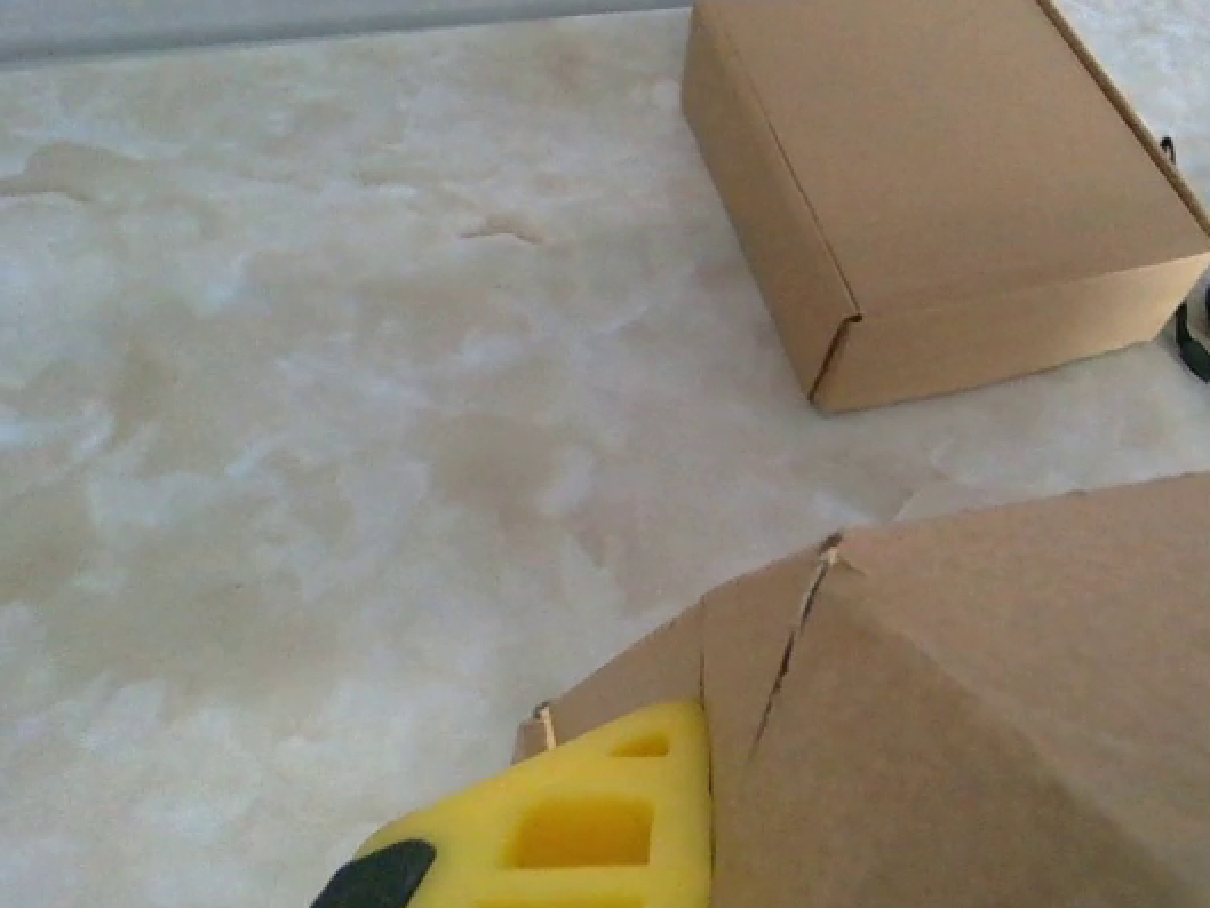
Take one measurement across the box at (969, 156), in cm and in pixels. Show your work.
Physical span ~ 15.9 cm
Edges: (735, 223), (1131, 111)
Span in pixels = sqrt((1131 - 735)**2 + (223 - 111)**2) = 412 px
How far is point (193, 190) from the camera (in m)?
0.322
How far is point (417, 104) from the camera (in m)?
0.359
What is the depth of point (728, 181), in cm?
34.6
